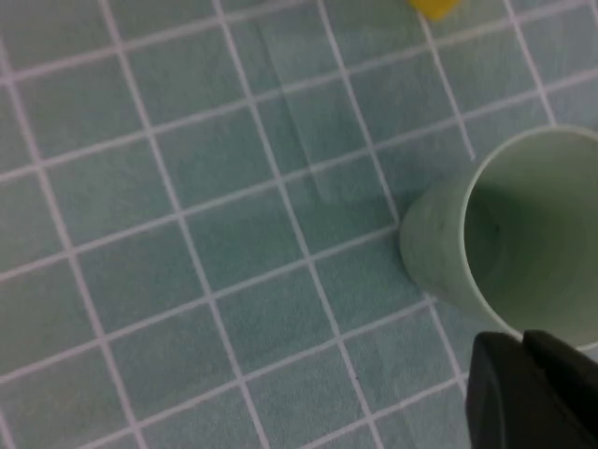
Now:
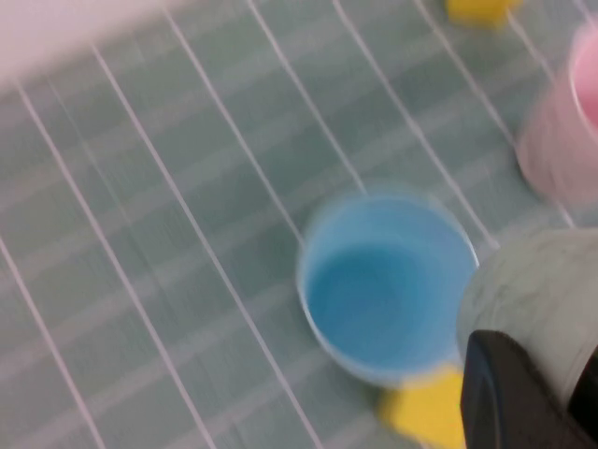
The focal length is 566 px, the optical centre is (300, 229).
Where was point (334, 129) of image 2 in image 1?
out of view
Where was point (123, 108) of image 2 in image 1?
out of view
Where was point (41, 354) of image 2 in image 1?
out of view
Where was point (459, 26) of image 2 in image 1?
out of view
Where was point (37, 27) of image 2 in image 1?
out of view
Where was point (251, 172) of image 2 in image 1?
out of view
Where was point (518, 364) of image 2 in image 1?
on the gripper
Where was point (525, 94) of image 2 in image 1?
out of view
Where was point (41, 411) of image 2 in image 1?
out of view
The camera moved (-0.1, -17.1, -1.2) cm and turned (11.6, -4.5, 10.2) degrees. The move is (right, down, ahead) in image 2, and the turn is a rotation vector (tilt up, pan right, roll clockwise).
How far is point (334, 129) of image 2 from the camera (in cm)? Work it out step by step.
In image 1: out of view, so can't triangulate
Depth ≈ 36.5 cm
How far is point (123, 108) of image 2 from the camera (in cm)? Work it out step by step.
In image 1: out of view, so can't triangulate
Depth ≈ 35.9 cm
